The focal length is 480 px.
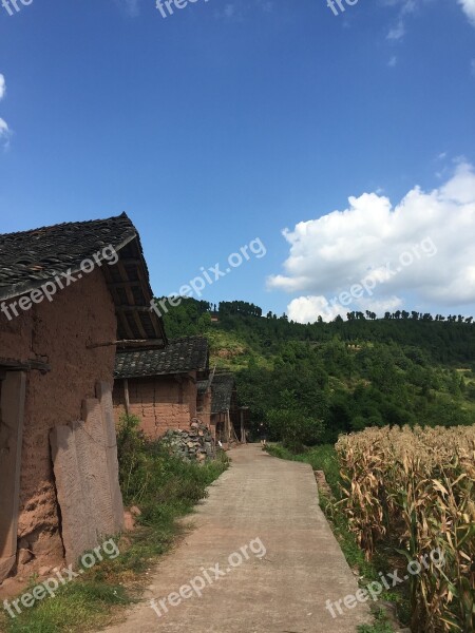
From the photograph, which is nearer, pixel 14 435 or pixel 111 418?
pixel 14 435

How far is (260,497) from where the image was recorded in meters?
12.0

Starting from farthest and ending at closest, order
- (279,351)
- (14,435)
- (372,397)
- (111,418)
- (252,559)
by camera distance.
(279,351), (372,397), (111,418), (252,559), (14,435)

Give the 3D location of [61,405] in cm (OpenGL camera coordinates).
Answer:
(-240, -122, -659)

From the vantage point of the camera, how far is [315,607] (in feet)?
16.9

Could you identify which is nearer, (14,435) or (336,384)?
(14,435)

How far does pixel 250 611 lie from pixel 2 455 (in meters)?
3.17

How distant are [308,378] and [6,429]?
110 feet

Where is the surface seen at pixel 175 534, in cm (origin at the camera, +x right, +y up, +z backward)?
(-106, -374, -827)

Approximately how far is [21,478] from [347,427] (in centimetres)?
2999

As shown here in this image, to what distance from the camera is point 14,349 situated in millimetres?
5492

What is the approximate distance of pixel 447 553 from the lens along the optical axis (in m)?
4.78

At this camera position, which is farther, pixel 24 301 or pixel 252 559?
pixel 252 559

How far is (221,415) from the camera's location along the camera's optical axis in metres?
32.2

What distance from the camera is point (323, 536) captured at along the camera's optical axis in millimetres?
8117

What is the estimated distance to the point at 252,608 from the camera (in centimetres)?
514

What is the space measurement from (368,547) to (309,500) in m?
3.69

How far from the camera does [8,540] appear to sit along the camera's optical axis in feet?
17.1

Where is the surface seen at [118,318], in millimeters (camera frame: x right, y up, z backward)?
(-2388, -32, -9703)

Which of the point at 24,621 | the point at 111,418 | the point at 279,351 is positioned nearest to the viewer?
the point at 24,621

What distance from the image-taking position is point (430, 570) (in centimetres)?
499

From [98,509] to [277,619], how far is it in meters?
3.26

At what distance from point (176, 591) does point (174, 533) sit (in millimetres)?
2765
